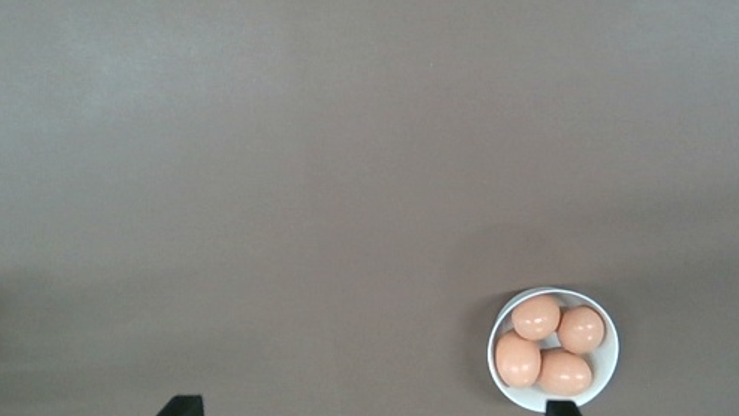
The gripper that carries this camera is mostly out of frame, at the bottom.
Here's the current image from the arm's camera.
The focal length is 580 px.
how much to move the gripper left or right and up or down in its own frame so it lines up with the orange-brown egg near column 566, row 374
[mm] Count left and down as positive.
[-148, 137]
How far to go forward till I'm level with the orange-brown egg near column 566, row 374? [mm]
342
